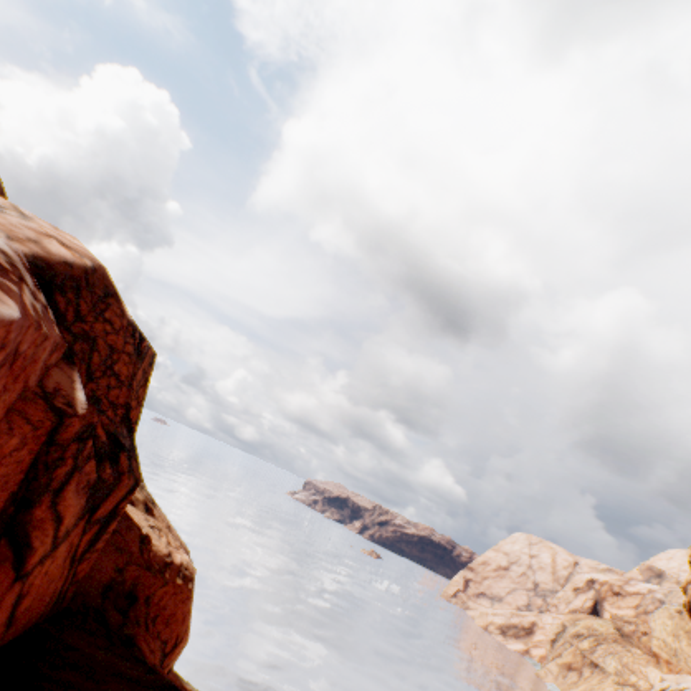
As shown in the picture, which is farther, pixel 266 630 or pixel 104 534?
pixel 266 630

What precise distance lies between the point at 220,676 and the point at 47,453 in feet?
150

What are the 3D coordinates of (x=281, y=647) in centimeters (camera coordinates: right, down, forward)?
(-747, 3532, 5715)

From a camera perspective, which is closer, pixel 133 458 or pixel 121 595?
pixel 133 458

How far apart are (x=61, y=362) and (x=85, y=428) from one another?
1444mm

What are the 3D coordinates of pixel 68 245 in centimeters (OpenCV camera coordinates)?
(-666, -234, 1233)

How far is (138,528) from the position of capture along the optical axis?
17.3m

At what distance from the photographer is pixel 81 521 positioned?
9933 mm

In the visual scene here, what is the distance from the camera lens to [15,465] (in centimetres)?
744

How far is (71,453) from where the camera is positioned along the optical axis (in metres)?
8.90

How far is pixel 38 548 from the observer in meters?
8.03

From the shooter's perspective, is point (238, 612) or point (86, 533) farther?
point (238, 612)

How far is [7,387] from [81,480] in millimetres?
3319

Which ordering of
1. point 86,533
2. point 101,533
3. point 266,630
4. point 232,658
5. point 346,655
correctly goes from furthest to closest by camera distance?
point 346,655, point 266,630, point 232,658, point 101,533, point 86,533

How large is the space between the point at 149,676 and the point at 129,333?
842 centimetres

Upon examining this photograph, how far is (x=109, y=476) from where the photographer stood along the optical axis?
1045 cm

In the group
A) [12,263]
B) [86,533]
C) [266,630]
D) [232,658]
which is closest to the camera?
[12,263]

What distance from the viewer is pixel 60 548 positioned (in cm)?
897

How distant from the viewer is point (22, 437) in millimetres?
7337

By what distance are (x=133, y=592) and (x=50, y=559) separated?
27.5 ft

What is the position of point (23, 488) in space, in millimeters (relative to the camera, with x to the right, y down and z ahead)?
(-5257, 2327, 7818)

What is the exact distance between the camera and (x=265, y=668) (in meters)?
49.5

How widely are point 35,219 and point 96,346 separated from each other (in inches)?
179
